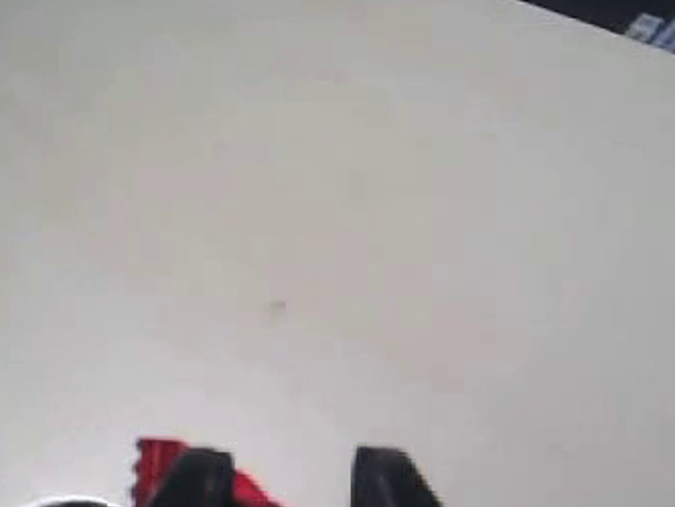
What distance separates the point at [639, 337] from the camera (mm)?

Roughly 339 mm.

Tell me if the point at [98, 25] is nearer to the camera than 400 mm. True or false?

False

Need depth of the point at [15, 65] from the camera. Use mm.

Roughly 580 mm.

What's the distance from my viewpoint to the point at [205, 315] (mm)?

Around 401 mm.

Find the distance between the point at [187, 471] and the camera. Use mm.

Maybe 106 mm.

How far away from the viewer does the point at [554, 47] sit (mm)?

Depth: 451 mm.

